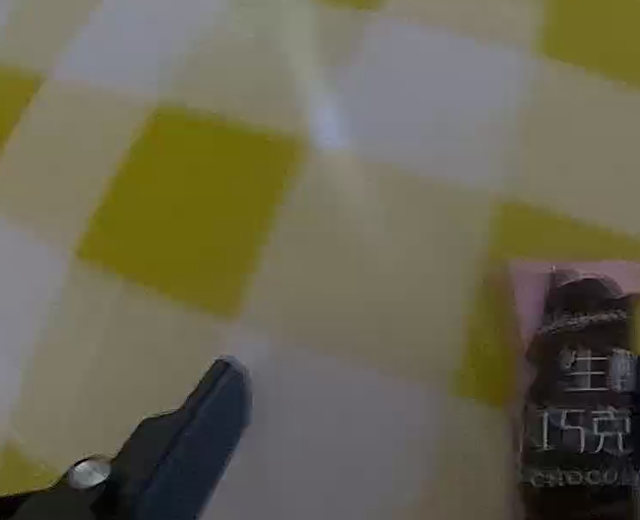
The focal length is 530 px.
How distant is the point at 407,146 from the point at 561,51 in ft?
0.205

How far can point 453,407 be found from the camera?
109mm

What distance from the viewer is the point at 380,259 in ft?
0.407

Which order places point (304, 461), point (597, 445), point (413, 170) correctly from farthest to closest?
point (413, 170)
point (304, 461)
point (597, 445)

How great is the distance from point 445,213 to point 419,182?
11 millimetres

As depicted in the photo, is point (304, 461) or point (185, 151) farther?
point (185, 151)

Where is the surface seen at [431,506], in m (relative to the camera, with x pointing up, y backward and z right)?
(-0.052, -0.102, 0.021)

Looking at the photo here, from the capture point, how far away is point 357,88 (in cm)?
14.4

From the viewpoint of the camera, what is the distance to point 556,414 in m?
0.094

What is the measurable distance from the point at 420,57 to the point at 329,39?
0.095 feet

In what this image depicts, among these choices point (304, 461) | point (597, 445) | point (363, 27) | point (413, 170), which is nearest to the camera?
point (597, 445)

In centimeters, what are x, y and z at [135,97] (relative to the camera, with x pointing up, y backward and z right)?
(4.8, -15.3, -5.9)

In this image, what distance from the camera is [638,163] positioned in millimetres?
126

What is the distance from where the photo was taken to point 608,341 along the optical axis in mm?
94

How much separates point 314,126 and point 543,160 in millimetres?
62

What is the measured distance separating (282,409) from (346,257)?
0.038 meters

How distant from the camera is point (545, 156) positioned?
5.11 inches

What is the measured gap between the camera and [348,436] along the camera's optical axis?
0.110 metres

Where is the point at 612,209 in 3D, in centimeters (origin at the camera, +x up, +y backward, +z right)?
(1.3, -12.2, 7.5)

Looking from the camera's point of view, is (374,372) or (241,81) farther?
(241,81)

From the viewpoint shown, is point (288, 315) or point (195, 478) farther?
point (288, 315)

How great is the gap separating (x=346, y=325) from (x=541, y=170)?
65mm

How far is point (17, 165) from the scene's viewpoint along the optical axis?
14.9 cm
